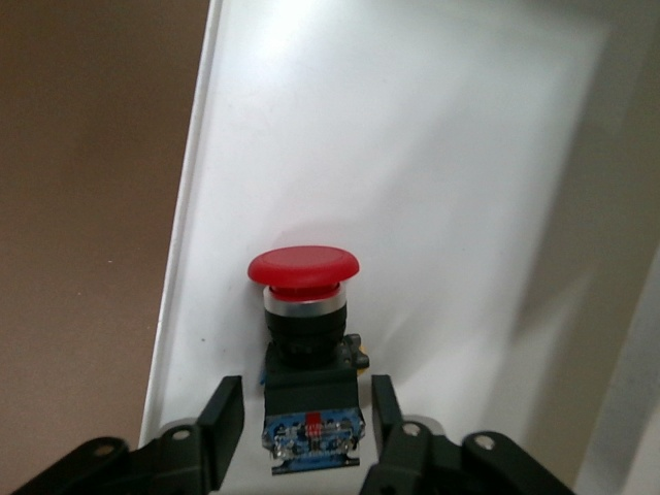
Depth to the point at [299, 157], please.
Answer:
154 mm
Depth to the point at [567, 333], please.
Answer:
180 mm
Depth to the point at [550, 18], please.
Answer:
152 mm
